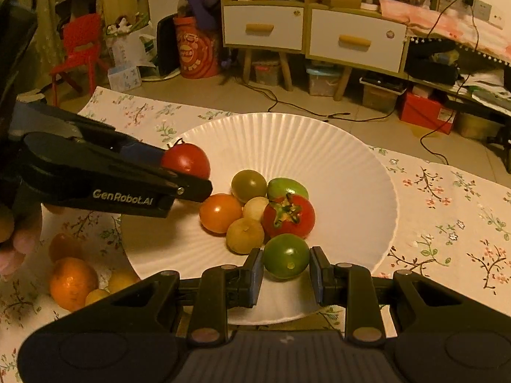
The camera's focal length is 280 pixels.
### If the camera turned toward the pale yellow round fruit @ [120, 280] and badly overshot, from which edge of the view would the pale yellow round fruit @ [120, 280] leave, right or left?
Right.

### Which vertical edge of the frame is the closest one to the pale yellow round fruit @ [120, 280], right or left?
Left.

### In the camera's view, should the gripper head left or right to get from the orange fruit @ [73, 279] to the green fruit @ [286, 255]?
Right.

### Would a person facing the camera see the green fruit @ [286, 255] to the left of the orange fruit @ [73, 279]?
Yes.

